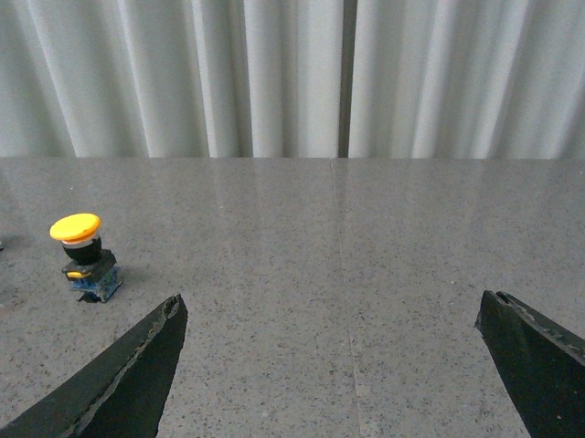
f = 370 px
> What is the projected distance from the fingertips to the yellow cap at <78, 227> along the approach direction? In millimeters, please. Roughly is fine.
184 millimeters
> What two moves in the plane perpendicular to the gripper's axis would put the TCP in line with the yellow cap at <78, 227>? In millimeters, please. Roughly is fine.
left: 189 millimeters, then down: 85 millimeters
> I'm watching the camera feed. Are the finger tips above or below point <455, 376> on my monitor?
above
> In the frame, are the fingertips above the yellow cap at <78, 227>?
no
